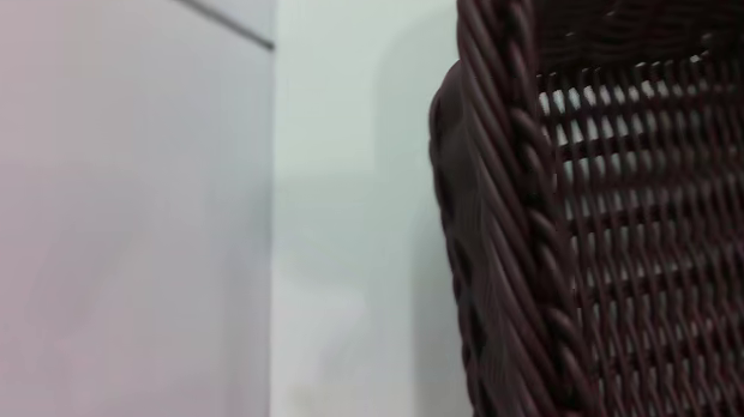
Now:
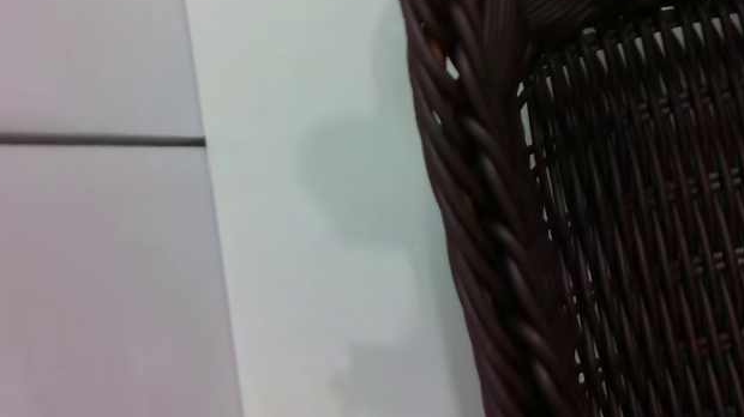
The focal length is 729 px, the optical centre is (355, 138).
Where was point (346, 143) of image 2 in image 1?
[398, 65]
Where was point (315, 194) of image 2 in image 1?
[363, 105]
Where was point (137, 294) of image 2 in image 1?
[213, 146]
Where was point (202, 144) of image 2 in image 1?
[271, 47]
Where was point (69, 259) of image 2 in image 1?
[172, 93]
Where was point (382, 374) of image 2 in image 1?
[400, 266]
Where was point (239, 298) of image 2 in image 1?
[283, 186]
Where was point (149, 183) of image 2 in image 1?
[232, 61]
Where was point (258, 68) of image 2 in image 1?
out of view
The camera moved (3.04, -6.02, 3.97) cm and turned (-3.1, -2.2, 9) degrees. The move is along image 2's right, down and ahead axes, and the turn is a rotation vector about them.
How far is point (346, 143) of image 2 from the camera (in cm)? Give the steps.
Match in image 1: (398, 65)
Lens distortion: small
With the camera's turn undone = (398, 65) rotated by (3.1, 2.2, -9) degrees = (411, 17)
Disparity in y = 17 - 143 = -126 px
Pixels from centre = 17 - 138 = -121 px
Depth = (focal length * move down - pixels from centre * move ahead) / disparity = (729 * (-6.02) - (-121) * 3.97) / (-126) = (-4388.58 - (-480.37)) / (-126) = -3908.21 / (-126) = 31.0 cm
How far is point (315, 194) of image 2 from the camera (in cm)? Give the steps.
Match in image 1: (363, 105)
Lens distortion: small
With the camera's turn undone = (363, 105) rotated by (3.1, 2.2, -9) degrees = (383, 62)
Disparity in y = 62 - 194 = -132 px
Pixels from centre = 62 - 138 = -76 px
Depth = (focal length * move down - pixels from centre * move ahead) / disparity = (729 * (-6.02) - (-76) * 3.97) / (-132) = (-4388.58 - (-301.72)) / (-132) = -4086.86 / (-132) = 31.0 cm
